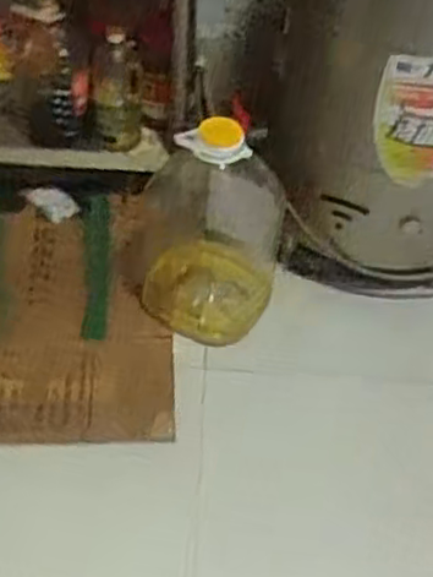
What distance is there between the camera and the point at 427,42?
1.557 metres

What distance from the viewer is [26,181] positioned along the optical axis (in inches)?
77.17

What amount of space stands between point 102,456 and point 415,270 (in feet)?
2.591

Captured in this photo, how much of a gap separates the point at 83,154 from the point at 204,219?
1.078 feet

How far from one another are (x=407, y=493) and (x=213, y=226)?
68.9cm

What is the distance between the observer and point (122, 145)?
6.191 feet

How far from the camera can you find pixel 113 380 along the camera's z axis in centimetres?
170.4

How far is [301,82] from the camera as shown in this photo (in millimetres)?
1581

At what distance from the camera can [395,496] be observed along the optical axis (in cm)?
175.1

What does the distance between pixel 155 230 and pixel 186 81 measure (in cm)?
34.0

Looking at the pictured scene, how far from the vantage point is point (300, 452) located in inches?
68.87

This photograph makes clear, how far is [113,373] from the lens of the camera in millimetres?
1717

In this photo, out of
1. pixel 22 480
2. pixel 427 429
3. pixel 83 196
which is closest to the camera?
pixel 22 480

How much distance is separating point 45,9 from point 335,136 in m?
0.611

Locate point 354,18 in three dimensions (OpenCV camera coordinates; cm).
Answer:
(23.0, -45.2, 145.5)

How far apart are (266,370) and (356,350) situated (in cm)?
20.8

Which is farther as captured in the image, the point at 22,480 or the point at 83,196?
the point at 83,196

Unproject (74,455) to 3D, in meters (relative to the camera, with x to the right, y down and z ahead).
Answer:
(-0.272, 0.317, 1.588)

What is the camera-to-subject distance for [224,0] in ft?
6.208

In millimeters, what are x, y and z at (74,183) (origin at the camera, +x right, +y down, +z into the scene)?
(-339, -248, 2000)

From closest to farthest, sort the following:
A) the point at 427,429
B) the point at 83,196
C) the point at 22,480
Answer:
the point at 22,480 → the point at 427,429 → the point at 83,196
